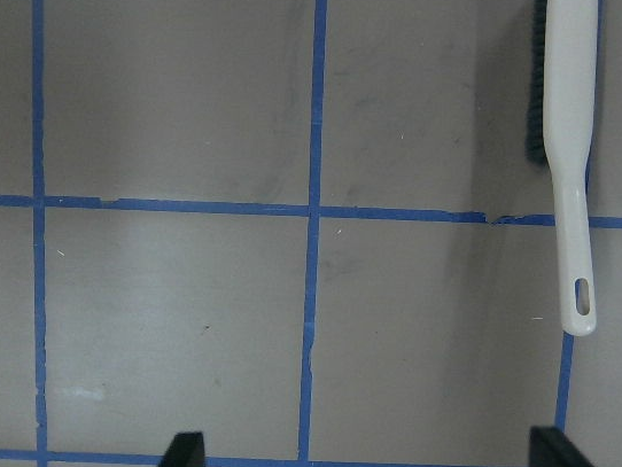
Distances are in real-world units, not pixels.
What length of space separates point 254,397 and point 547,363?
274mm

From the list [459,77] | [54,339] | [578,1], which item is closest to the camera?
[578,1]

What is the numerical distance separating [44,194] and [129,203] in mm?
75

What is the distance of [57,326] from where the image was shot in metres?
0.49

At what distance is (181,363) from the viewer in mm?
490

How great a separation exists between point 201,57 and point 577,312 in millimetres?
370

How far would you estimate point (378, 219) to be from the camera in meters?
0.47

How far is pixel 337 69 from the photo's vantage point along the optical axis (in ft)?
1.52

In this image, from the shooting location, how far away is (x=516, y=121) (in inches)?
18.25

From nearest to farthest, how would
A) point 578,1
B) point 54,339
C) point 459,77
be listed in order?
point 578,1 → point 459,77 → point 54,339

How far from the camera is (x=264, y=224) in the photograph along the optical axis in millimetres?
477

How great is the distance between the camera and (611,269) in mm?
472

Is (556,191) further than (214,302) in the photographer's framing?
No

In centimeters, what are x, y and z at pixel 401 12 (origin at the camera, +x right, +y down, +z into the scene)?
(7.8, -19.1, 45.9)

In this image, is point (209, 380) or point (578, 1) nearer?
point (578, 1)

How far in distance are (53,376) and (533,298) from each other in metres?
0.45

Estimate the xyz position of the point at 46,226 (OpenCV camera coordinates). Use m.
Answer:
(-0.236, -0.006, 0.482)

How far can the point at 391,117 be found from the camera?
0.47 meters

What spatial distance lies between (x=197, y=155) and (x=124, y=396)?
23.3 centimetres

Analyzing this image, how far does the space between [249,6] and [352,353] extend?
0.32 meters

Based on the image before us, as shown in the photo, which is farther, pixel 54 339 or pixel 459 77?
pixel 54 339

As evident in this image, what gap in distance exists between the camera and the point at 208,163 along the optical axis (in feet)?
1.55

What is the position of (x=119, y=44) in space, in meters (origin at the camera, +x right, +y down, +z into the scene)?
(-0.164, -0.163, 0.466)
